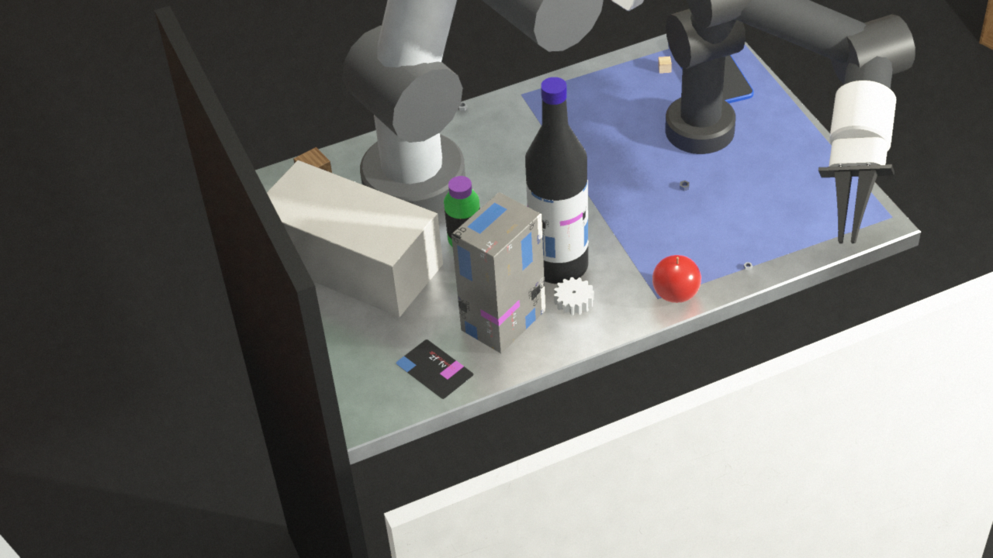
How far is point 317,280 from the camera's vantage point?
2075mm

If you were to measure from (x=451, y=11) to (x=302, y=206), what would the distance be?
12.34 inches

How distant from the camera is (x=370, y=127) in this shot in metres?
3.593

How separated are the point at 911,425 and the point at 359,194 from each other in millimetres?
747

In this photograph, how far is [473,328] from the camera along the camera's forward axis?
6.526 ft

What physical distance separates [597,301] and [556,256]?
80 millimetres

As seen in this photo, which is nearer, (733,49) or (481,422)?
(733,49)

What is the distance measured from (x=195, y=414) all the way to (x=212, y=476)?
157mm

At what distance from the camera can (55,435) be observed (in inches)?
119.36

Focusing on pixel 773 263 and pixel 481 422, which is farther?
pixel 481 422

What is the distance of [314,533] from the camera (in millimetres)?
2394

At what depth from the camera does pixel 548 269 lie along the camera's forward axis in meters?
2.042

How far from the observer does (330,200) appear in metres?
2.051

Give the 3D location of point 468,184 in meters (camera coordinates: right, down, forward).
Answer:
(-0.035, -0.121, 2.051)

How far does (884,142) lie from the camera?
76.95 inches

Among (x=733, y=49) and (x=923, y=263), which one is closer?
(x=733, y=49)

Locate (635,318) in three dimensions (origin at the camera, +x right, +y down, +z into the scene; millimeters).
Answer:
(176, 49, 2012)
